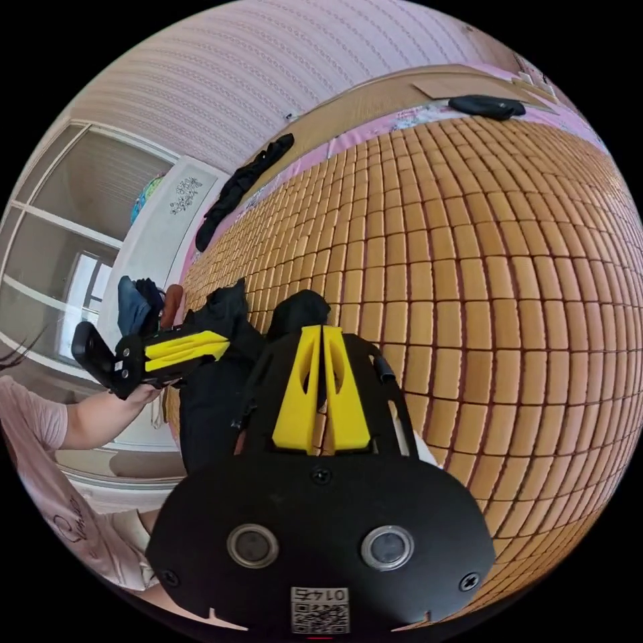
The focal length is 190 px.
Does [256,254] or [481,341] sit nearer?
[481,341]

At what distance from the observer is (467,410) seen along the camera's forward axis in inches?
3.89

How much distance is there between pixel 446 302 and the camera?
0.417ft

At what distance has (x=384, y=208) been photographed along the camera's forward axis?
184mm

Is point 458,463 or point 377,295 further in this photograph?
point 377,295

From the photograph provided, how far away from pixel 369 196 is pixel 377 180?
32 millimetres

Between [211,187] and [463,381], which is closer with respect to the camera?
[463,381]

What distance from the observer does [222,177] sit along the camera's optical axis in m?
1.14

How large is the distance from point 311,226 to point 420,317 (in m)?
0.21

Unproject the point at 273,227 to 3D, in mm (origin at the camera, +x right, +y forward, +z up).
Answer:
(-89, 335, 199)

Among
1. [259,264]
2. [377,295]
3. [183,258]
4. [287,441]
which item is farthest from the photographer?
[183,258]

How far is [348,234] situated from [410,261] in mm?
88

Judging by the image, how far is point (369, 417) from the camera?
0.214 ft

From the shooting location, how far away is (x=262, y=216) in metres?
0.40

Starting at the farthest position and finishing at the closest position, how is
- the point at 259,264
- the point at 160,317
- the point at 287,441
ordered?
the point at 160,317 → the point at 259,264 → the point at 287,441

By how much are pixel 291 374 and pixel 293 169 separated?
0.54 m

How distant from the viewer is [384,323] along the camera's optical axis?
0.516 ft

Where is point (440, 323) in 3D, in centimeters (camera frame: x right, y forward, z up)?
(9.3, 12.7, 0.4)

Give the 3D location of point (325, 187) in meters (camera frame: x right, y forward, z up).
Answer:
(0.012, 0.270, 0.241)

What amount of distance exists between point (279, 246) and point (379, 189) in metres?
0.18

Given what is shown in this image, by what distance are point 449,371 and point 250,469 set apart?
0.13 meters

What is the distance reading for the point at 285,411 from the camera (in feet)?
0.22

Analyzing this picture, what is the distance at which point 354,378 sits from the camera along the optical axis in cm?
8.1
